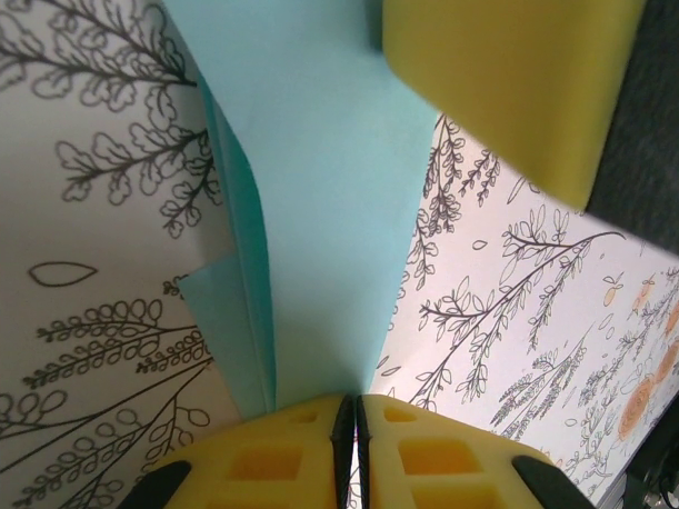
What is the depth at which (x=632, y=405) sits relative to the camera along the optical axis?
0.786 feet

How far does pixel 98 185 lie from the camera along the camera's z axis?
5.4 centimetres

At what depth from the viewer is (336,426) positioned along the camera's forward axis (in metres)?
0.075

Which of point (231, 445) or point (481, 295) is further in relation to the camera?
point (481, 295)

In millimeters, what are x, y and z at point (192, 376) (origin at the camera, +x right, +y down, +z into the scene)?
(-24, 20, 70)

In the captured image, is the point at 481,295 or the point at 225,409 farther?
the point at 481,295

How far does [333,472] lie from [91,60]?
0.212ft

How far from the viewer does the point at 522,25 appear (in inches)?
1.76

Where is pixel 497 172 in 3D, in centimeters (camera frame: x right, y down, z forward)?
(3.8, -1.9, 10.3)

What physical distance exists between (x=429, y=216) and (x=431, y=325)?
28 mm

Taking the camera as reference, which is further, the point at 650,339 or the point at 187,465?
the point at 650,339

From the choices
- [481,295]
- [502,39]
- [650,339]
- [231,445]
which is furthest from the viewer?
[650,339]

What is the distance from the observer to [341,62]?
65mm

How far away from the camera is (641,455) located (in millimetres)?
282

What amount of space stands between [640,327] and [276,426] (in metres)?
0.206

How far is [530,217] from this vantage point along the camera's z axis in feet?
0.385

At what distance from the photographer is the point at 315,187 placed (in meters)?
0.070

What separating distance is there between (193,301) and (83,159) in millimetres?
25

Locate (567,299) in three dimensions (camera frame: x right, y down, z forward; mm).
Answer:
(78, 15, 147)

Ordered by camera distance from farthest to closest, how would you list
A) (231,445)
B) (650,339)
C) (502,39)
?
1. (650,339)
2. (231,445)
3. (502,39)

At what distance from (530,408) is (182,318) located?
0.136 meters

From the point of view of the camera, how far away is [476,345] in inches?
4.71

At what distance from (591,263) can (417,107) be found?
4.30 inches
